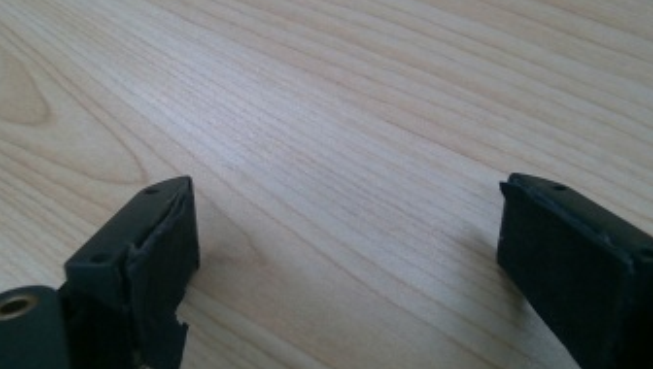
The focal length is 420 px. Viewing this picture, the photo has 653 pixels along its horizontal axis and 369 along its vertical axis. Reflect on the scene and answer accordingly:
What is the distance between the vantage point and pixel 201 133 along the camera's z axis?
12.3 cm

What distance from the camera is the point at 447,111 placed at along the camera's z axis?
12.9cm

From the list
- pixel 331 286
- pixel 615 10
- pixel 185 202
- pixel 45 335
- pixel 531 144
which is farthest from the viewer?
pixel 615 10

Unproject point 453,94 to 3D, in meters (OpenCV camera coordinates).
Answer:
(0.039, -0.028, 0.132)

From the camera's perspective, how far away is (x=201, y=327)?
0.323 ft

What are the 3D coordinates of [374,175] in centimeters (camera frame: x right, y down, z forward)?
(1.3, -0.2, 11.8)

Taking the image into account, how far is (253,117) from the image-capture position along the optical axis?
0.412 feet

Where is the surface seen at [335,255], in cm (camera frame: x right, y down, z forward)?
(0.2, 1.8, 10.7)

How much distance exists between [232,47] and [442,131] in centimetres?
7.3

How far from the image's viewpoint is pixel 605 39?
0.144 metres

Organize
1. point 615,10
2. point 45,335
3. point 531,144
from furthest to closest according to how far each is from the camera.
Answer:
point 615,10 → point 531,144 → point 45,335

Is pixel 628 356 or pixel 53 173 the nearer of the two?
pixel 628 356

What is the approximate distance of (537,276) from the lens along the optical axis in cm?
8.1

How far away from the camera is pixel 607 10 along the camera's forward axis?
150mm

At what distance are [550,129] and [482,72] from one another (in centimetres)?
2.7

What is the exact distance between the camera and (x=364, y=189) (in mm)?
116

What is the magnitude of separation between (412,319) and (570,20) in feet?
0.393

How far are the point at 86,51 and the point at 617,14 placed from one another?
7.22 inches

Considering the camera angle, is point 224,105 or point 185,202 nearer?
point 185,202

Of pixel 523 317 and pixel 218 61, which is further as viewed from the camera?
pixel 218 61

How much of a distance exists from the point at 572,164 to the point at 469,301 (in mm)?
53

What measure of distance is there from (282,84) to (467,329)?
8.6 cm

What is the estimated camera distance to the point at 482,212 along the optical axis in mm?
114
